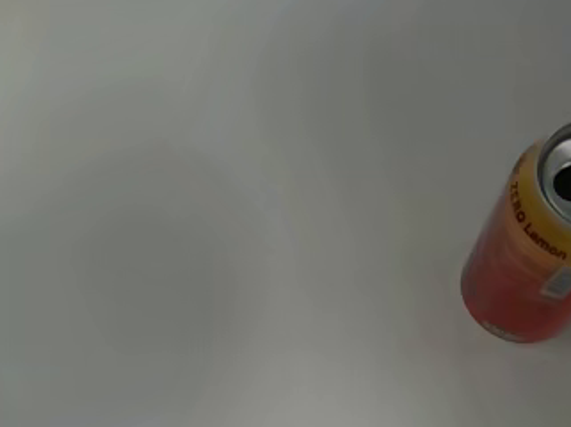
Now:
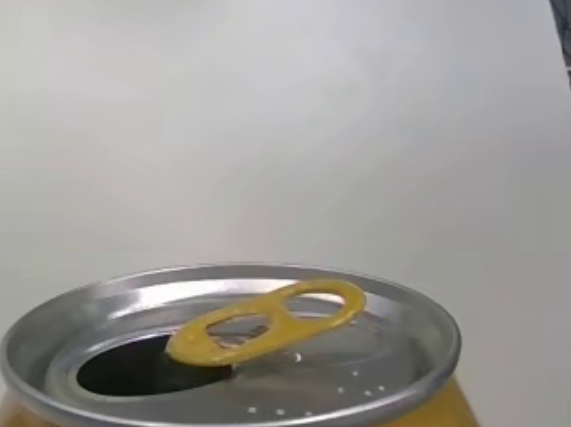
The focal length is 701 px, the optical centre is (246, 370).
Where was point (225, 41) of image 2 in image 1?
out of view
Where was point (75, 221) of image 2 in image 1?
[168, 169]
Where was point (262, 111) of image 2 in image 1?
[281, 12]
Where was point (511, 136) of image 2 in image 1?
out of view
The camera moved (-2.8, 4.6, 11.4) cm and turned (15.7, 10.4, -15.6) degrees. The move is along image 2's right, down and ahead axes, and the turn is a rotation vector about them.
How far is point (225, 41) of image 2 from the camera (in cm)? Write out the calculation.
Same point in image 1: out of view, so can't triangulate
Depth ≈ 42.5 cm
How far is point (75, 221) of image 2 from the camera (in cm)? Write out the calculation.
Same point in image 1: (168, 169)
Lens distortion: small
Without the rotation = (168, 169) rotated by (-15.7, -10.4, 15.6) degrees = (74, 331)
Parallax in y = 331 - 221 = 110 px
Pixels from centre = 331 - 370 = -39 px
Depth = (focal length · move down - pixels from centre · move ahead) / parallax = (701 · 4.6 - (-39) · 11.4) / 110 = (3224.6 - (-444.6)) / 110 = 3669.2 / 110 = 33.4 cm
